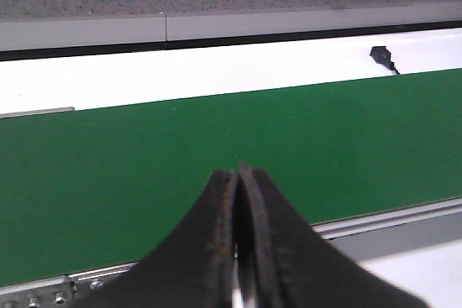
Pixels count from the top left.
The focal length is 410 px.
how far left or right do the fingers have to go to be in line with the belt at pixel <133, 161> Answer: It comes to 7.8 centimeters to the left.
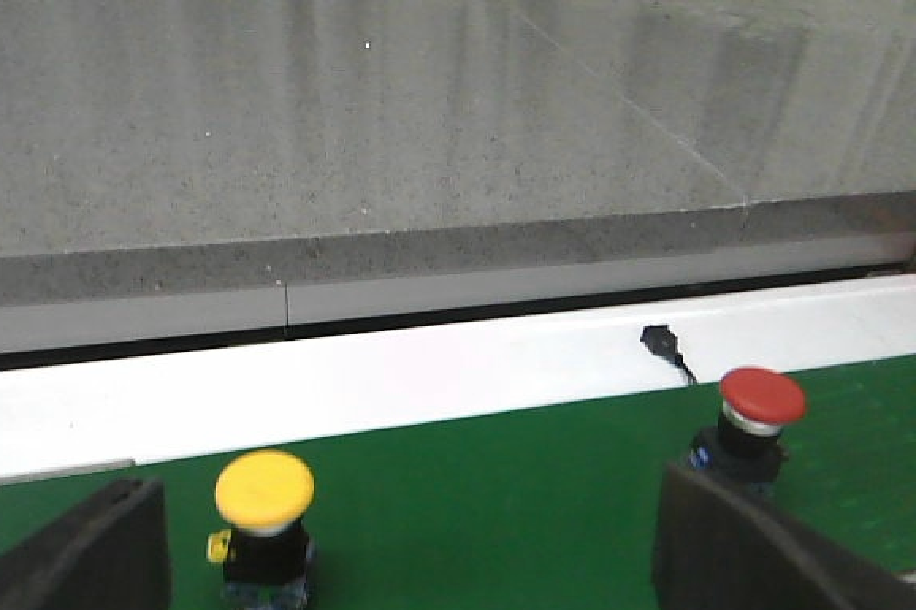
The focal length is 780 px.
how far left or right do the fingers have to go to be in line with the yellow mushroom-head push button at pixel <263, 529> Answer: It comes to 5.7 centimeters to the left.
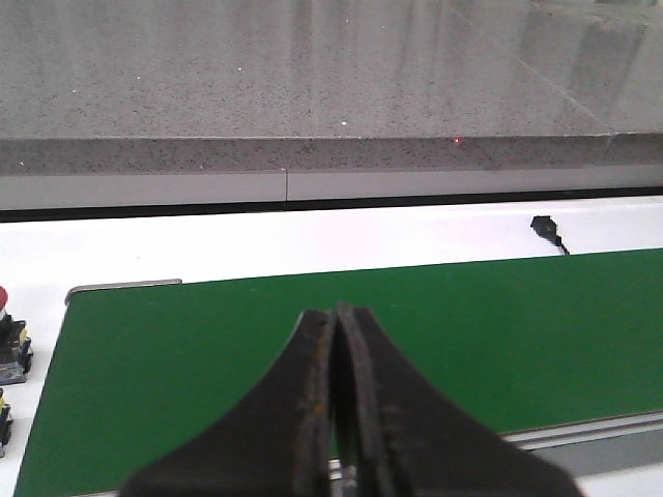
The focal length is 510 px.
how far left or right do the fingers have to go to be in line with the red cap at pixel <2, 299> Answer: It comes to 22.4 centimeters to the left.
